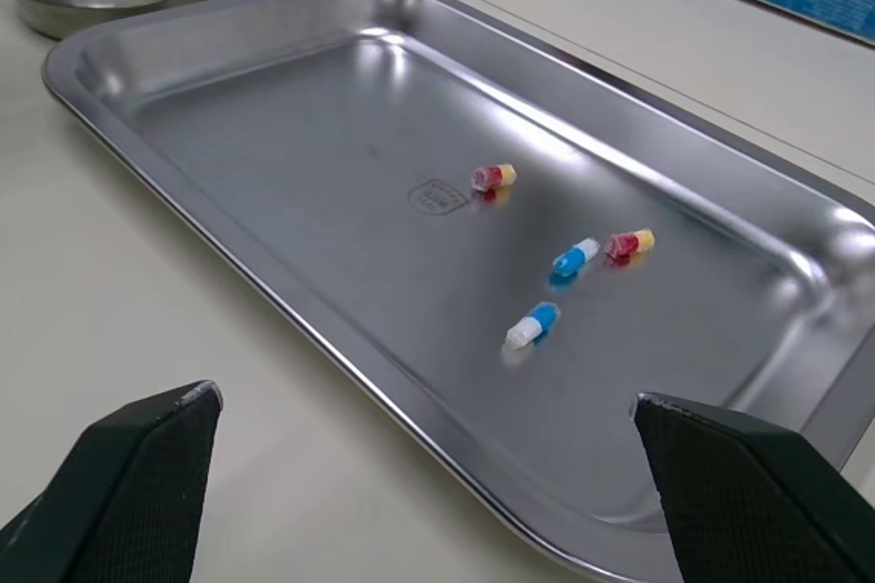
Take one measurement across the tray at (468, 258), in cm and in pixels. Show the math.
True size ≈ 30.5 cm
Endpoints: (55, 52), (850, 450)
Size in pixels = sqrt((850 - 55)^2 + (450 - 52)^2) = 889 px
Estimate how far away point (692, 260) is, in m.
0.231
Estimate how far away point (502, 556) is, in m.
0.147
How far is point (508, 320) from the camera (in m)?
0.199
